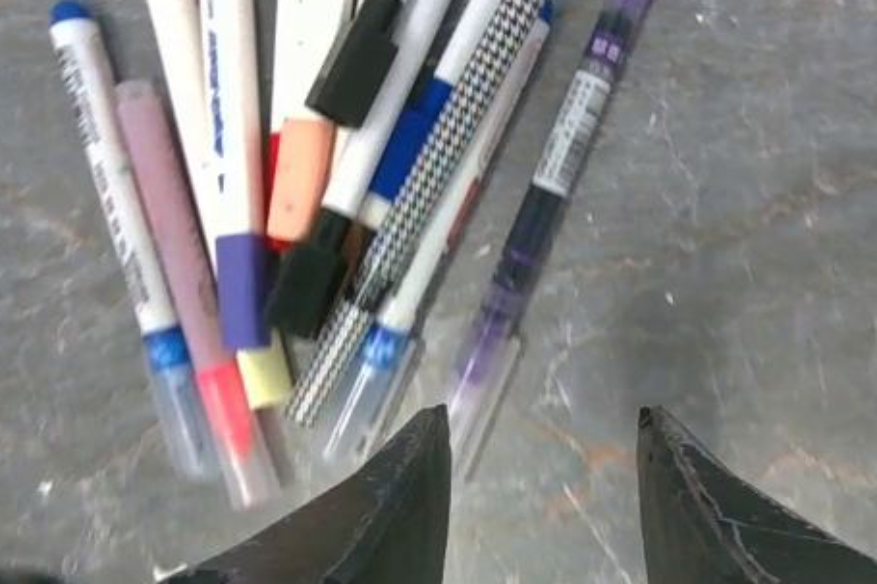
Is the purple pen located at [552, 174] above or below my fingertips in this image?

The purple pen located at [552, 174] appears above the fingertips in the image.

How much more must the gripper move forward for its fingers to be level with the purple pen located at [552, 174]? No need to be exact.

Still 0.08 m.

